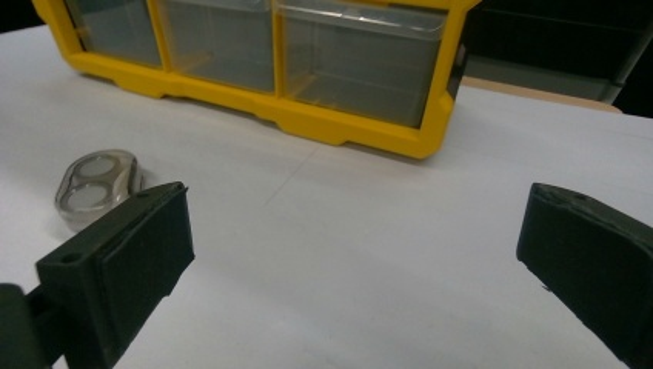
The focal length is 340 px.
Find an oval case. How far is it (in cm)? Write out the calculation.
Pixel: (94, 185)
Edges: (58, 208), (135, 157)
Apparent size = √((135 - 58)² + (208 - 157)²) = 92 px
Physical size ≈ 5.1 cm
Distance = focal length · physical size / apparent size = 340 · 5.1 / 92 = 18.8 cm
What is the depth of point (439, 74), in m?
0.212
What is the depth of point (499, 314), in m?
0.160
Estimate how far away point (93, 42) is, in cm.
33.6
